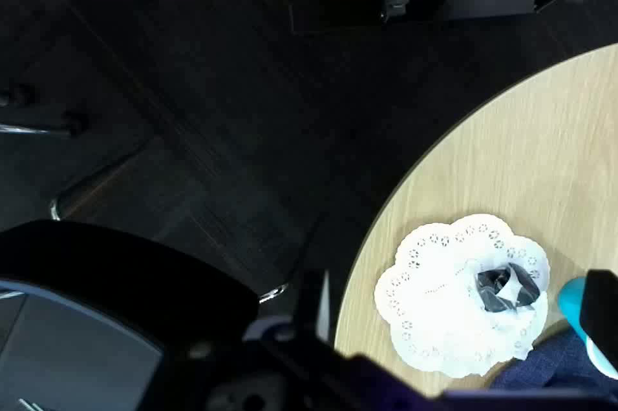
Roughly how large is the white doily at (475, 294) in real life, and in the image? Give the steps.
Actual span: about 22.5 cm
Opposite edges: (380, 314), (548, 280)
Span in pixels = sqrt((548 - 380)^2 + (314 - 280)^2) = 171 px
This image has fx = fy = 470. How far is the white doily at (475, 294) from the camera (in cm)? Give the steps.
Depth = focal length * actual span / span in pixels = 470 * 22.5 / 171 = 61.8 cm
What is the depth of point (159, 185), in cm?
135.2
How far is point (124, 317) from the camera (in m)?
0.57
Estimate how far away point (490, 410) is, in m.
0.09
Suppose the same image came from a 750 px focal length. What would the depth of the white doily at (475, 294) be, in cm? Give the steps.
Depth = focal length * actual span / span in pixels = 750 * 22.5 / 171 = 98.7 cm
